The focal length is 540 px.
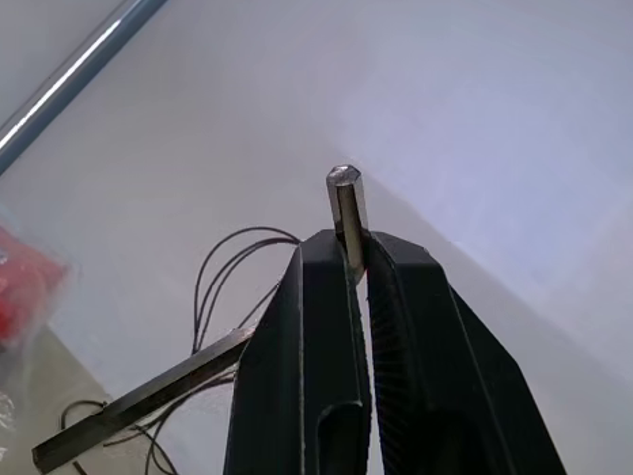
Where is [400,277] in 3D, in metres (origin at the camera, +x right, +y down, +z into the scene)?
(0.012, 0.006, 0.078)

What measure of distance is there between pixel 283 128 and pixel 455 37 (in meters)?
0.315

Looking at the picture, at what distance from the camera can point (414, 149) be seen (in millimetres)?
848

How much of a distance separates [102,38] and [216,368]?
97.8 cm

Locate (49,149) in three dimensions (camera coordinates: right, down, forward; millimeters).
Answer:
(-467, -153, 897)

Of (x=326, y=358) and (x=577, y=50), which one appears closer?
(x=326, y=358)

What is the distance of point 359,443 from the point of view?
63mm

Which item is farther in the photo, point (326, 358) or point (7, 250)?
point (7, 250)

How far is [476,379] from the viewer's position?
0.214 feet

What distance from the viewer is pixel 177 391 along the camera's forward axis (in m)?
0.116

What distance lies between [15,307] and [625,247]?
0.790m

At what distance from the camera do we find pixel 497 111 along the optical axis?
2.788 feet

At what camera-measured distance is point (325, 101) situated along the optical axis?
0.871m

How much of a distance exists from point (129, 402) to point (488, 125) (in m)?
0.822

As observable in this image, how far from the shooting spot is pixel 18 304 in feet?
1.434

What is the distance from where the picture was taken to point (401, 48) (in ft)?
2.879

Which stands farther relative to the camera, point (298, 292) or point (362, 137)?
point (362, 137)
